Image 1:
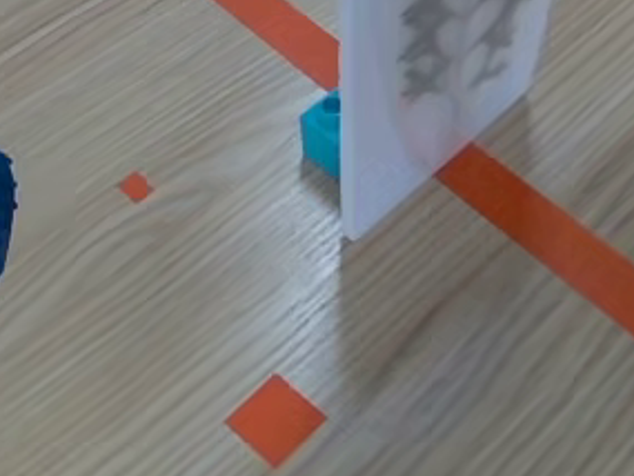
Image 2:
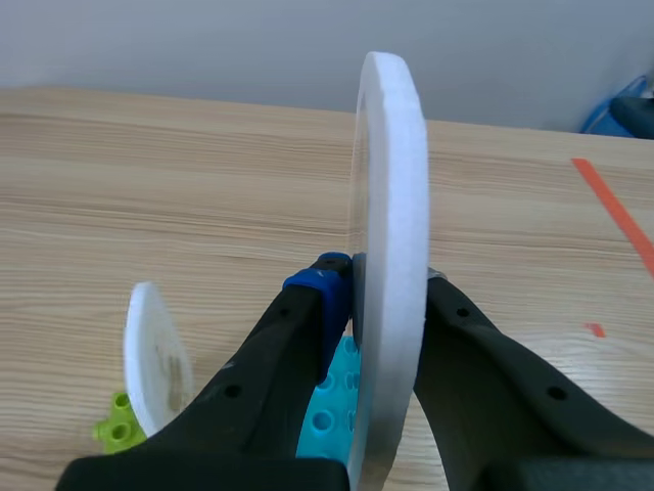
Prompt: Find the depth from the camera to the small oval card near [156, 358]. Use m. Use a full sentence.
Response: From the lens, the small oval card near [156, 358] is about 0.173 m away.

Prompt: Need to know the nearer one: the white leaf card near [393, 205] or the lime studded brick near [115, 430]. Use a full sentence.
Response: Between the white leaf card near [393, 205] and the lime studded brick near [115, 430], the one more in the foreground is the white leaf card.

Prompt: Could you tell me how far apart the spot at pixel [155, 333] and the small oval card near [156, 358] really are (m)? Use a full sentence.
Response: In the real scene, the spot at pixel [155, 333] and the small oval card near [156, 358] are separated by 0.011 m, point to point.

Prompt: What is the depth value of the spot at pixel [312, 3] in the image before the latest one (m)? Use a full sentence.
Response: The spot at pixel [312, 3] in the image before the latest one has a depth from the camera of 0.330 m.

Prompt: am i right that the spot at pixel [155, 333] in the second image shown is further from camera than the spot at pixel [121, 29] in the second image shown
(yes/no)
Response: no

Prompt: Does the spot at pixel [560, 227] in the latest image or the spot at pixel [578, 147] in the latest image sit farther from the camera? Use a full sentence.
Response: Measured from the camera, the farther of the spot at pixel [560, 227] in the latest image and the spot at pixel [578, 147] in the latest image is the spot at pixel [578, 147] in the latest image.

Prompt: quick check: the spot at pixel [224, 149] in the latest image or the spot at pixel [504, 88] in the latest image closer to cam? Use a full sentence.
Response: Weighing the spot at pixel [224, 149] in the latest image against the spot at pixel [504, 88] in the latest image for camera distance, the nearer is the spot at pixel [224, 149] in the latest image.

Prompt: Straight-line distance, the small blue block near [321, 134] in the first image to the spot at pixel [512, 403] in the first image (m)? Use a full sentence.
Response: The actual distance between the small blue block near [321, 134] in the first image and the spot at pixel [512, 403] in the first image is close to 0.099 m.

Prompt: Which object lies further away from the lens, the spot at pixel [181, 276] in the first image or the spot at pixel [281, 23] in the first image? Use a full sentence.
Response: Between the spot at pixel [281, 23] in the first image and the spot at pixel [181, 276] in the first image, the one that lies farther from the camera is the spot at pixel [281, 23] in the first image.

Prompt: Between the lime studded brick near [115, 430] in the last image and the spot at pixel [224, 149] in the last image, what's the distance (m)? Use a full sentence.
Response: Taking depth into account, the lime studded brick near [115, 430] in the last image and the spot at pixel [224, 149] in the last image are 0.279 m apart.

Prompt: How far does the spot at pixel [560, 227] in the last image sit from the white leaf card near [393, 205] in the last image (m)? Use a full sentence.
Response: The distance separating the white leaf card near [393, 205] in the last image and the spot at pixel [560, 227] in the last image is roughly 0.334 m.

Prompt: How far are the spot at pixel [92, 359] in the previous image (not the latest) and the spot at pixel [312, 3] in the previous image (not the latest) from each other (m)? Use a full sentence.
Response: The Euclidean distance from the spot at pixel [92, 359] in the previous image (not the latest) to the spot at pixel [312, 3] in the previous image (not the latest) measures 0.158 m.

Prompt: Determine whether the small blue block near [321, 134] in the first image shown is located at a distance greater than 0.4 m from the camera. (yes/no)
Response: no

